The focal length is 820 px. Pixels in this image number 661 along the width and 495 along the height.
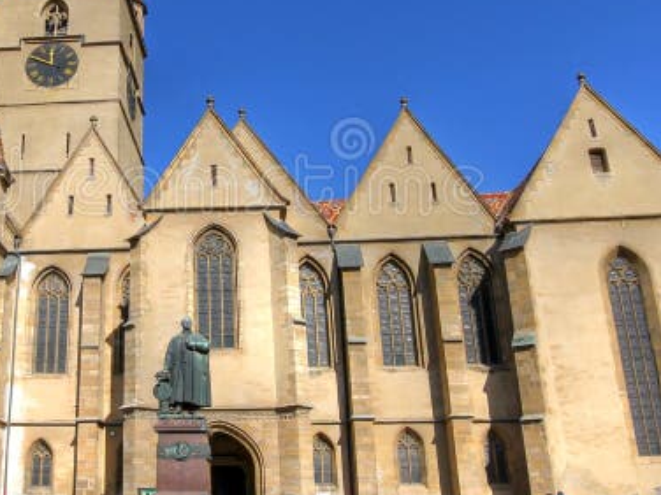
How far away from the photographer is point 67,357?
87.9ft

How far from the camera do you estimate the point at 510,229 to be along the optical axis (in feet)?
90.3

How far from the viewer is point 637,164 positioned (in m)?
28.0

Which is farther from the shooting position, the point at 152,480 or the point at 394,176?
the point at 394,176

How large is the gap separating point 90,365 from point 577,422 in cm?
1471

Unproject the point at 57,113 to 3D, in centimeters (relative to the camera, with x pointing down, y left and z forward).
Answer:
(-598, 1221, 3515)

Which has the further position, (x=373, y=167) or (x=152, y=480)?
(x=373, y=167)

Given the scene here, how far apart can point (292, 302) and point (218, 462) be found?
5.81 m

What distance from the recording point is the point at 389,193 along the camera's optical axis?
28729 millimetres

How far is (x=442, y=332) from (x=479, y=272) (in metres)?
3.05

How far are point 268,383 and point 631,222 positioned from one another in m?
12.7

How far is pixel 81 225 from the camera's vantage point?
28.1 m

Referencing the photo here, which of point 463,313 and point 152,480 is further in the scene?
point 463,313

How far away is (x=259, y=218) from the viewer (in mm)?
25912

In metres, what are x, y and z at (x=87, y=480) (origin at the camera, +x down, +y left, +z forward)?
(7.05, 7.44, 25.08)

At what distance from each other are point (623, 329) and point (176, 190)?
14.5 metres

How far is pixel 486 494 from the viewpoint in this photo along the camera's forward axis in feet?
83.8

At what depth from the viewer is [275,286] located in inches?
999

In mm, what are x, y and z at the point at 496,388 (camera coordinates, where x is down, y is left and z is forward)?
(4325, -5076, 26812)

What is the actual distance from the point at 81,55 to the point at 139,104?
235 inches

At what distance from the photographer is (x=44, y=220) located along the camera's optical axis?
28.2 metres
